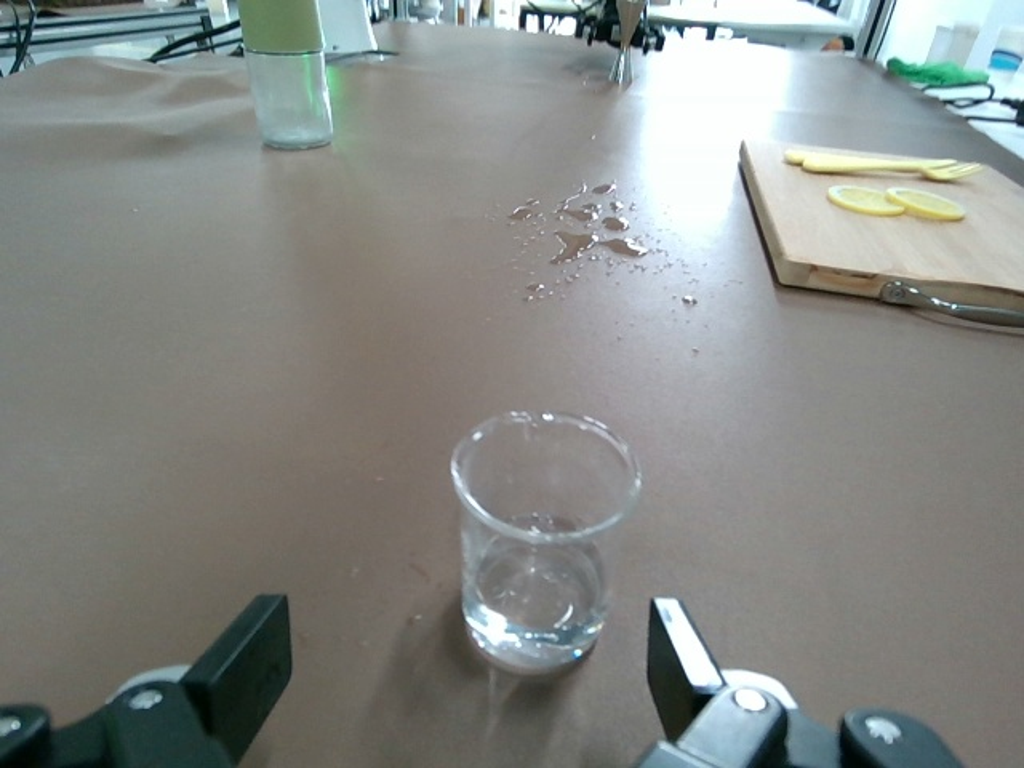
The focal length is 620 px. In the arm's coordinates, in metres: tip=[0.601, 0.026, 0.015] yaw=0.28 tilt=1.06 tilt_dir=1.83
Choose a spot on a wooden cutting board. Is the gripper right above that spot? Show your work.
Wooden cutting board: pixel (826, 247)
Spot straight below the gripper: (476, 658)
Gap right in the picture: about 0.219 m
Gap up in the picture: about 0.279 m
Picture right, in the arm's axes = (cos(yaw), sin(yaw)) = (cos(0.28), sin(0.28)) = (0.961, 0.276)
Picture up, in the arm's axes = (-sin(yaw), cos(yaw)) = (-0.276, 0.961)
Move = gap right * picture right + gap up * picture up = 0.219 * (0.961, 0.276) + 0.279 * (-0.276, 0.961) = (0.133, 0.329) m
Goal = tip + move = (0.601, 0.026) + (0.133, 0.329) = (0.734, 0.355) m
Distance to move = sqrt(0.133^2 + 0.329^2) = 0.355 m
Lined up (within 0.02 m)? 0.355 >= 0.02, so no
